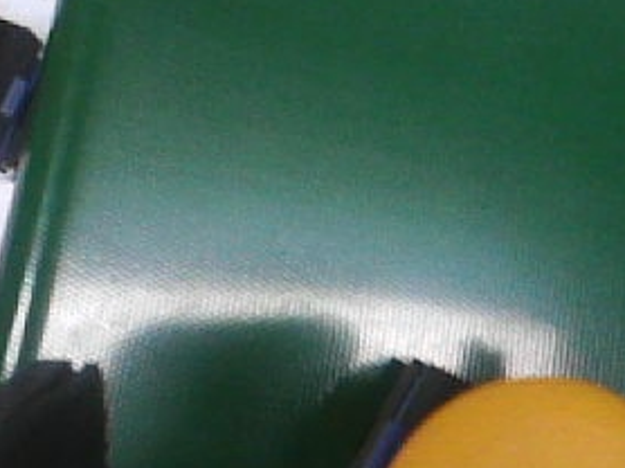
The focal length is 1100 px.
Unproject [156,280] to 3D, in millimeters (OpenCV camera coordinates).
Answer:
(-27, 8, 195)

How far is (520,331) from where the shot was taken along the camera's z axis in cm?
19.5

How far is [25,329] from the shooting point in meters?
0.195

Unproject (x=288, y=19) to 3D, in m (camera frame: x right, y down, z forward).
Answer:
(-0.004, -0.039, 0.200)

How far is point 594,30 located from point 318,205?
0.201 feet

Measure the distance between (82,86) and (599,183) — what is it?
9.5 centimetres

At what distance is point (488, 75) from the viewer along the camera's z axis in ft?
0.655

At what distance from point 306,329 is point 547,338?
43mm

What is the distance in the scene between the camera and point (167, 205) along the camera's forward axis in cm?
19.7

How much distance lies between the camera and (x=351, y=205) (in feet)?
0.646

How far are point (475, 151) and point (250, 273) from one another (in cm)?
4.6

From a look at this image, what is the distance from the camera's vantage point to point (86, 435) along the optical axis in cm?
11.5

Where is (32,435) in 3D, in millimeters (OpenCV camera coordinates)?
(-25, 18, 102)

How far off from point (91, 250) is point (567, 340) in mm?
85

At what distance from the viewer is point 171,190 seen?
0.646 ft

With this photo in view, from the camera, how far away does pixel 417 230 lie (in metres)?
0.197

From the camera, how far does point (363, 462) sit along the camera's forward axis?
186 millimetres
